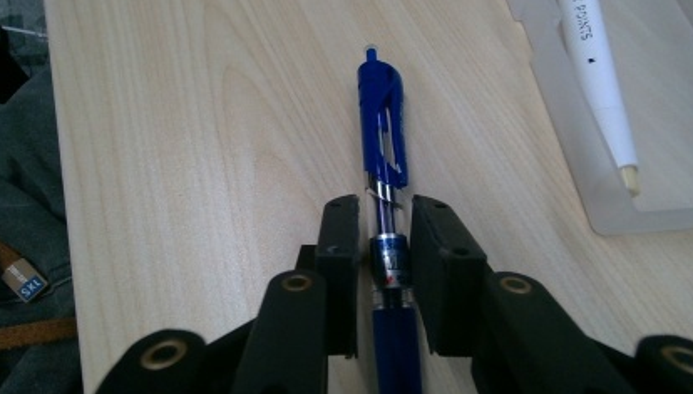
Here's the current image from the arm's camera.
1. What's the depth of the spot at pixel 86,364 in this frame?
The depth of the spot at pixel 86,364 is 4.1 in.
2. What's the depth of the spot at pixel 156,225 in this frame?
The depth of the spot at pixel 156,225 is 4.8 in.
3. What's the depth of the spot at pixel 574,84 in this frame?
The depth of the spot at pixel 574,84 is 5.3 in.
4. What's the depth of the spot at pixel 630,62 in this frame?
The depth of the spot at pixel 630,62 is 5.5 in.
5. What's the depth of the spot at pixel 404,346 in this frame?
The depth of the spot at pixel 404,346 is 3.2 in.
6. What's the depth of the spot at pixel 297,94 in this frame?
The depth of the spot at pixel 297,94 is 5.5 in.
